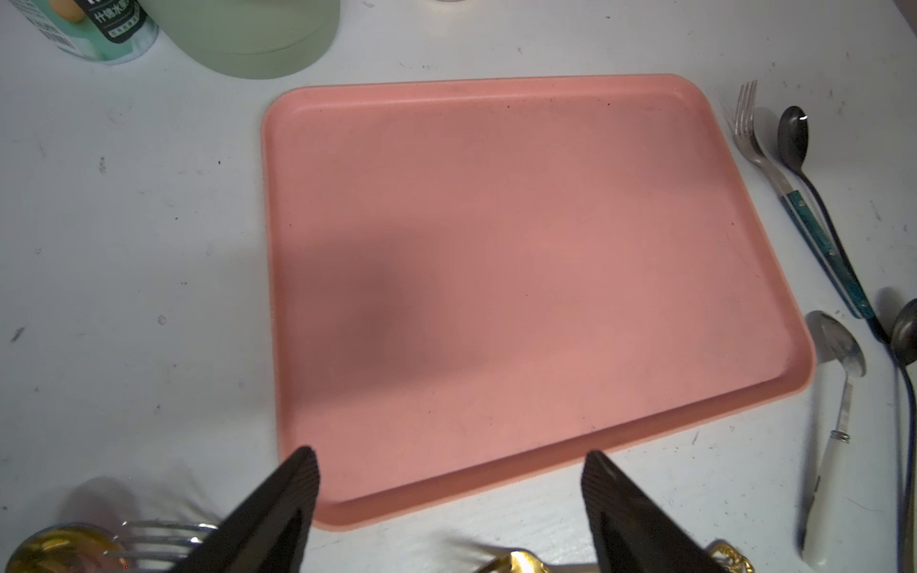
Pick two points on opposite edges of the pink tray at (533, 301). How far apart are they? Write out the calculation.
True size ≈ 27.9 cm
Edges: (453, 81), (564, 463)
Size in the image = sqrt((564 - 453)^2 + (463 - 81)^2) = 398 px
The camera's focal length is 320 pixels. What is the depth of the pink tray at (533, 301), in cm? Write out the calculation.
Distance from the camera = focal length * true size / size in the image = 320 * 27.9 / 398 = 22.4 cm
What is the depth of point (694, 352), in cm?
24.1
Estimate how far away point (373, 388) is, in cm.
19.9
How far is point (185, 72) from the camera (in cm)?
23.5
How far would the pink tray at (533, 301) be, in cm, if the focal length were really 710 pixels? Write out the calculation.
Distance from the camera = focal length * true size / size in the image = 710 * 27.9 / 398 = 49.8 cm
